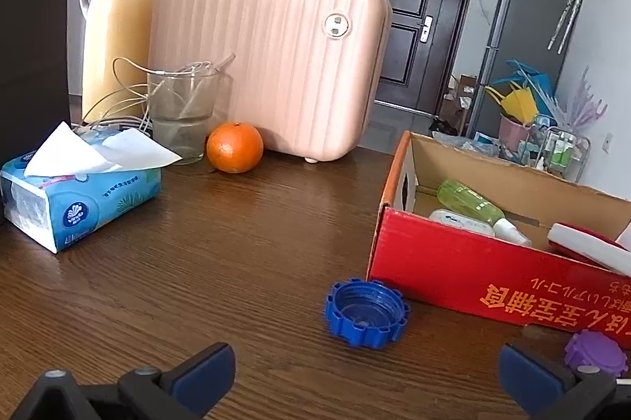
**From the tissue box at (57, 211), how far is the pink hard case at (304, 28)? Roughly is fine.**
12 in

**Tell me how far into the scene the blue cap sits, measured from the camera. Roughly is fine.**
11 in

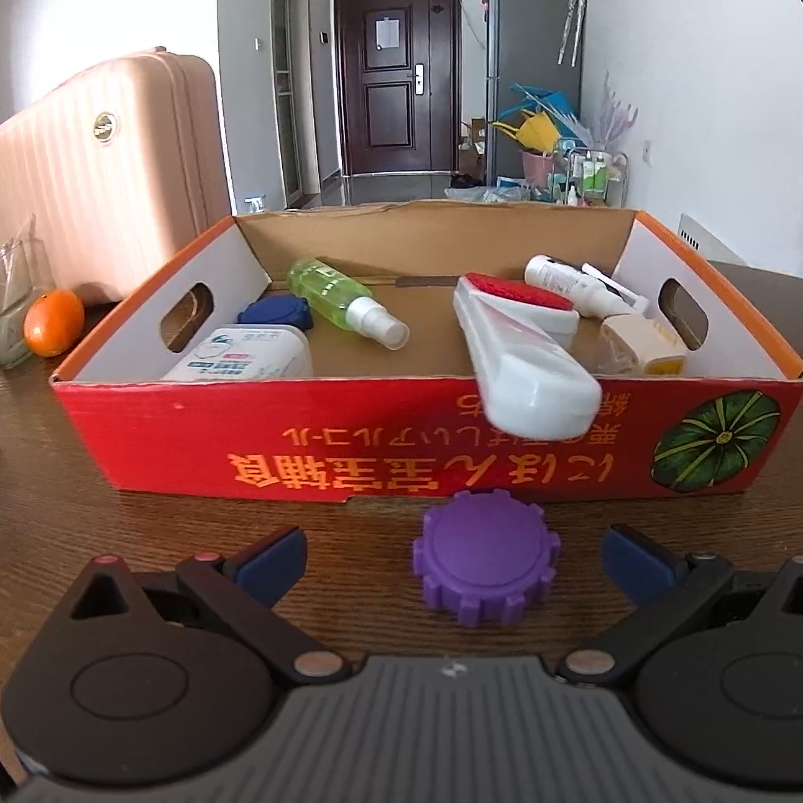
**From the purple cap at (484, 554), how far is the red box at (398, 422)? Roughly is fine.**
2 in

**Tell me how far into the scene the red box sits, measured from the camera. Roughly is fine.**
6 in

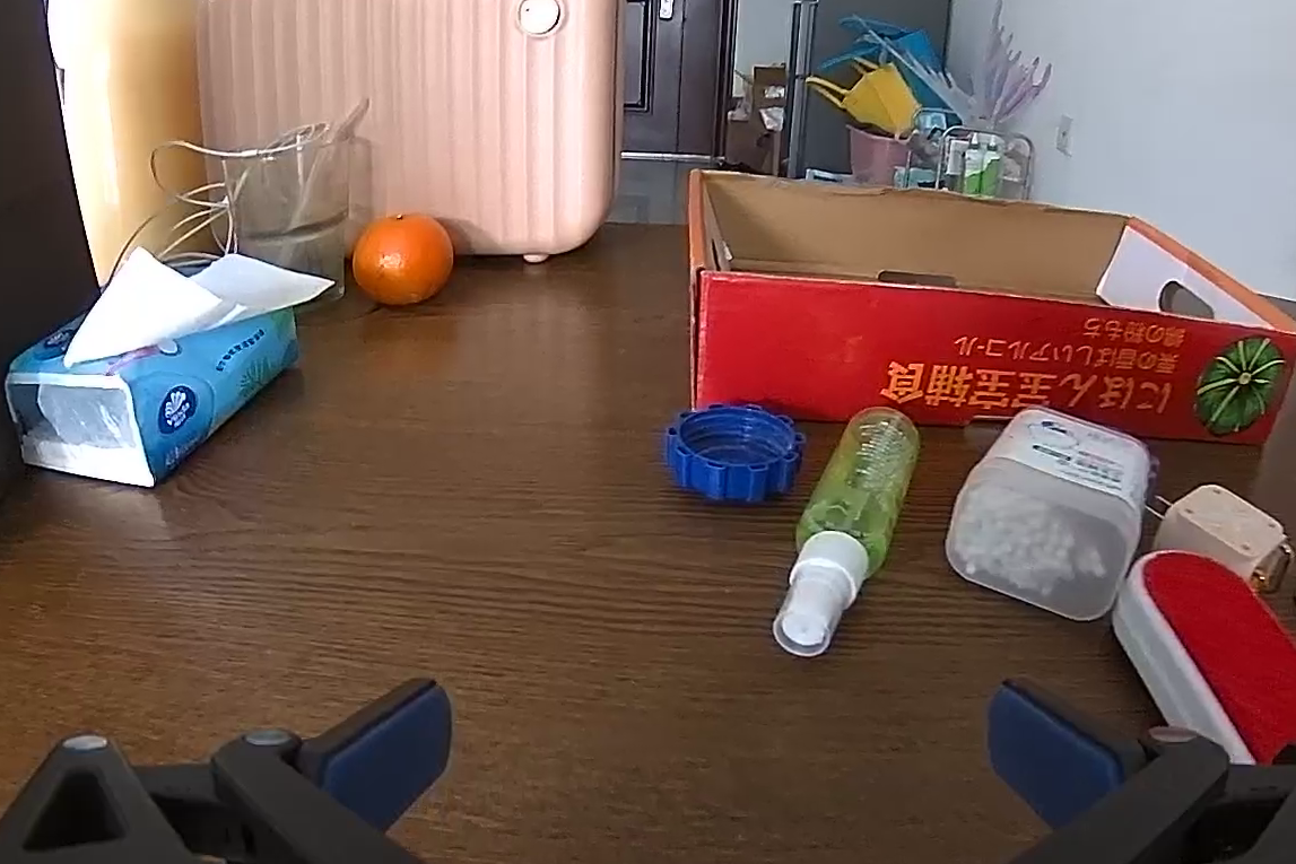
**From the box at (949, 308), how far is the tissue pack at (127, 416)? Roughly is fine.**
14 in

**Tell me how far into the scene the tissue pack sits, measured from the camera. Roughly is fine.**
11 in

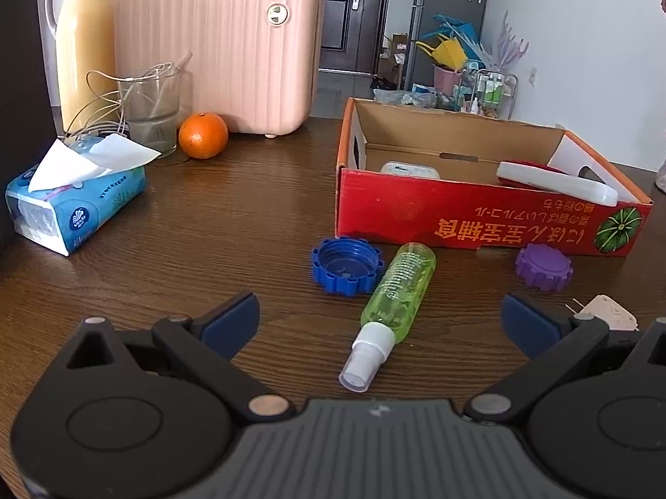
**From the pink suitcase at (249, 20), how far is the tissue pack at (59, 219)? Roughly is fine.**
13 in

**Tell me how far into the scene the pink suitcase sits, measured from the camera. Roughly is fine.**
16 in

